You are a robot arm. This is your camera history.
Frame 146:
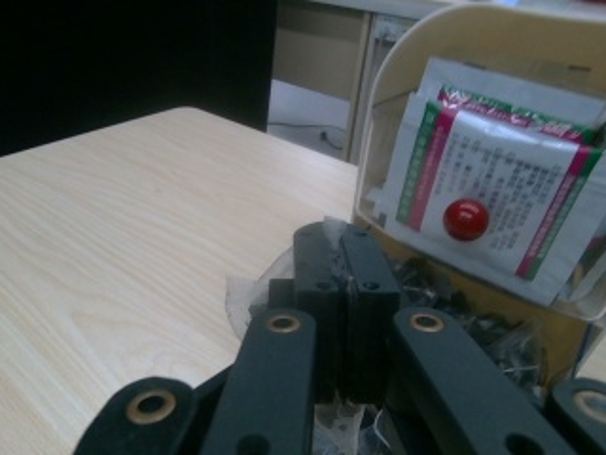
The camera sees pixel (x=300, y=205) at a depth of 42.4 centimetres.
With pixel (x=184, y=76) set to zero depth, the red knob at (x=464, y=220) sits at -99.2 centimetres.
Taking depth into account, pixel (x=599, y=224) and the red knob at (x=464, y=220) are 4.5 centimetres apart.
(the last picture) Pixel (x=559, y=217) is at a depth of 15.4 centimetres.
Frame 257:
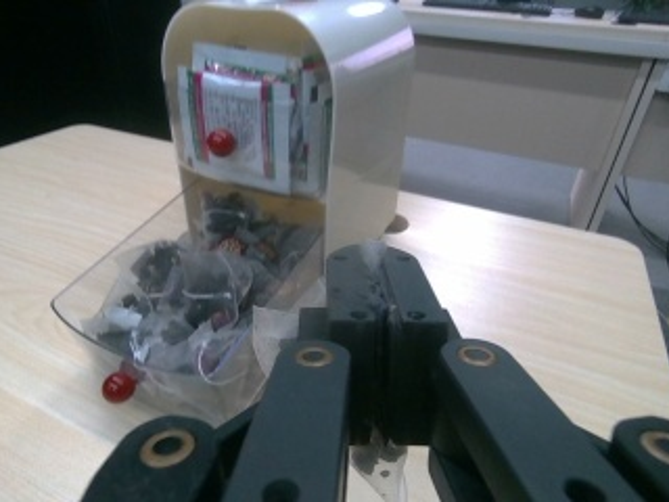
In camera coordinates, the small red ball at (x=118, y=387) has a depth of 24.6 centimetres.
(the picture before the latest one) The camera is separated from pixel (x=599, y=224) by 15.0 centimetres.
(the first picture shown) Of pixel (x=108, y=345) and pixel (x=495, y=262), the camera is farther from pixel (x=108, y=345).
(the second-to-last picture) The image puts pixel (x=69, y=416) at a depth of 22.3 centimetres.
